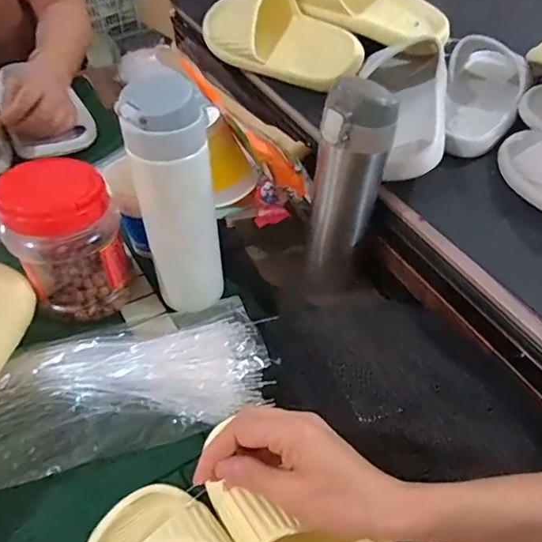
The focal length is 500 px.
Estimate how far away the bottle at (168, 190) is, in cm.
43.5
